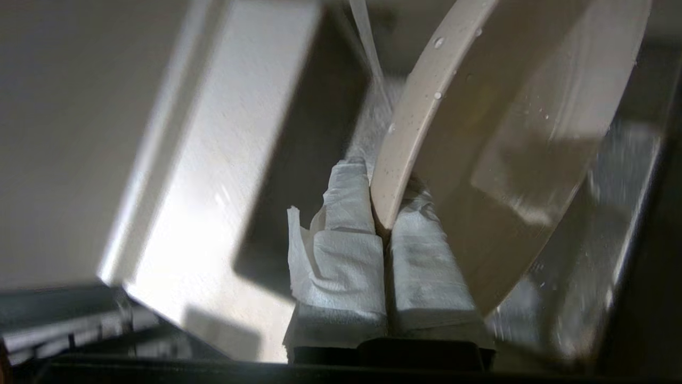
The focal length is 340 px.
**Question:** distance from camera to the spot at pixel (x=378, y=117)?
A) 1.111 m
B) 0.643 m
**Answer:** B

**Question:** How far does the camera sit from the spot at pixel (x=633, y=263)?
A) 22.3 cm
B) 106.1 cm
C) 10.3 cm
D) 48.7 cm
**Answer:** D

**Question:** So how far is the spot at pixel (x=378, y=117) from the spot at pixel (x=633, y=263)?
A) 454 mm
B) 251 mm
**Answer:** A

